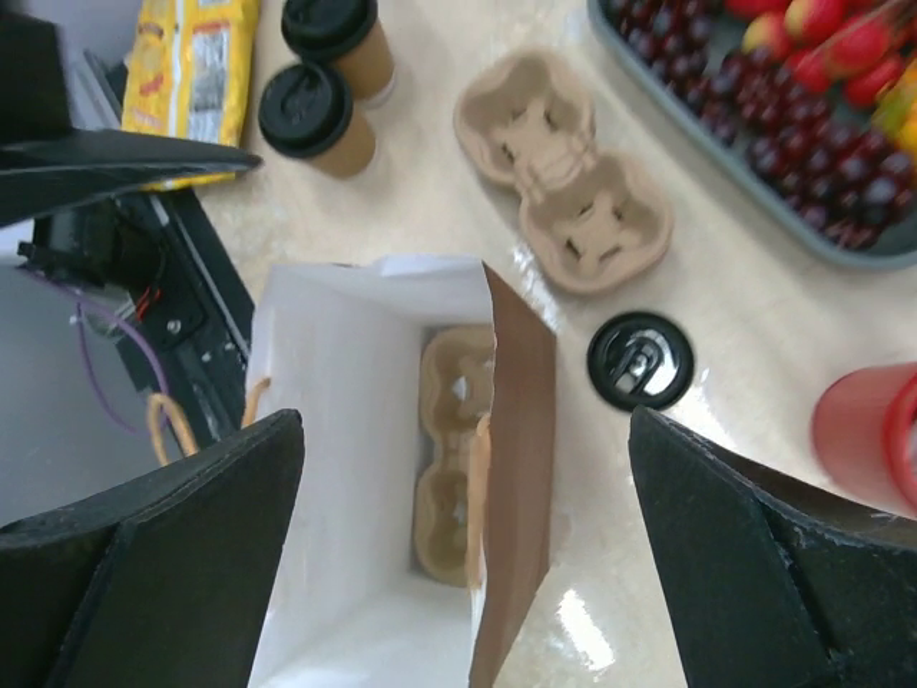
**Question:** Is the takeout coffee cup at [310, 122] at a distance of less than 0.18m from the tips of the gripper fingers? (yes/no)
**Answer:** No.

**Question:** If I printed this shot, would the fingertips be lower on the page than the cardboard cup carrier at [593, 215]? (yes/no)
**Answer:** Yes.

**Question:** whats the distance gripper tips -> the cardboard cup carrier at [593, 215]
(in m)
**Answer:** 0.367m.

